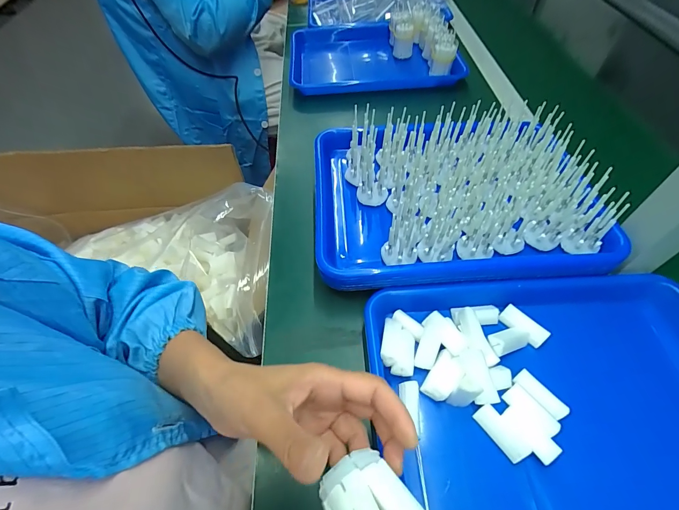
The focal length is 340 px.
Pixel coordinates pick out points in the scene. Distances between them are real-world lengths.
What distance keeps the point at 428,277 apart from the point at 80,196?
78.2cm

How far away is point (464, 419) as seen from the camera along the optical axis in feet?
0.99

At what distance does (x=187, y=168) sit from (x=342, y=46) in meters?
0.45

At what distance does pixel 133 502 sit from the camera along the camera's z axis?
0.20 meters

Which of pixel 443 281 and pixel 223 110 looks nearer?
pixel 443 281

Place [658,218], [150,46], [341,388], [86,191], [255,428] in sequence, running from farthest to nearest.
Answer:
[150,46], [86,191], [658,218], [341,388], [255,428]

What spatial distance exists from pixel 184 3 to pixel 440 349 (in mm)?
901

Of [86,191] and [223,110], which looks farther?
[223,110]

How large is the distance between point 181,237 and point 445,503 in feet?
2.03

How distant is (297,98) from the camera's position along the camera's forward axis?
618 mm

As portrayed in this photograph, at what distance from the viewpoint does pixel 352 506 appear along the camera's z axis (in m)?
0.17

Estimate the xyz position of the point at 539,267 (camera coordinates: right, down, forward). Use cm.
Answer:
(20.7, 1.3, 34.9)

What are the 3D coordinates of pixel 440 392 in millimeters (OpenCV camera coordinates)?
(89, 121, 297)

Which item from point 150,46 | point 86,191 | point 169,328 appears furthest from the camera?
point 150,46

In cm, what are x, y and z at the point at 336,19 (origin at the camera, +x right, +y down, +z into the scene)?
(-0.7, -56.6, 80.7)

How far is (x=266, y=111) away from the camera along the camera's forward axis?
40.42 inches

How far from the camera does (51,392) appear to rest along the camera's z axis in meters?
0.18

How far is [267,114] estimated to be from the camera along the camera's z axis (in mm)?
1031

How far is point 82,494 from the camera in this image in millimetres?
181

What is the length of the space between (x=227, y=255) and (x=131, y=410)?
1.536 feet

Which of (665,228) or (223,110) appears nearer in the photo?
(665,228)

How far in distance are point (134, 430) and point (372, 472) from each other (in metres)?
0.15

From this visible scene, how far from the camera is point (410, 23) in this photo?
0.66 m
